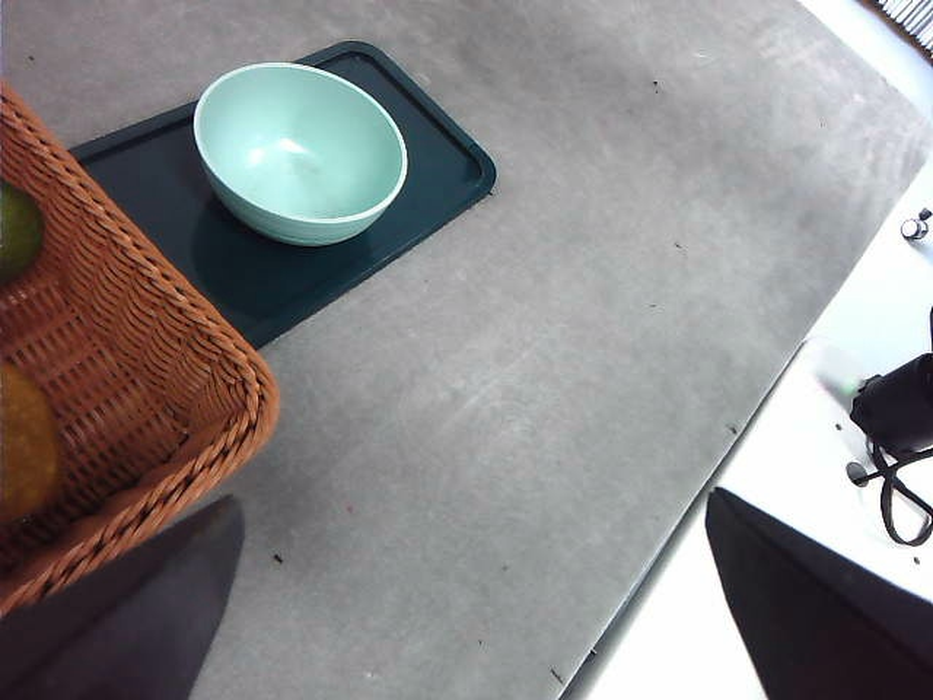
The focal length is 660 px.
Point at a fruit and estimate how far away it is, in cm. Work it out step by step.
Location: (21, 218)
Edges: (21, 191), (21, 273)
Apparent size = 273 - 191 = 82 px
Physical size ≈ 3.9 cm
Distance from the camera = focal length × physical size / apparent size = 660 × 3.9 / 82 = 31.4 cm
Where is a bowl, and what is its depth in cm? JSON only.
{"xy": [302, 153], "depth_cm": 44.4}
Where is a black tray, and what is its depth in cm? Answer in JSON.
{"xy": [264, 283], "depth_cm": 39.6}
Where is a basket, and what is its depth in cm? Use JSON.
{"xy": [164, 400], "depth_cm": 33.9}
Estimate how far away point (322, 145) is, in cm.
44.2
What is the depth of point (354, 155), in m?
0.44
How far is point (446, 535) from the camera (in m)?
0.37
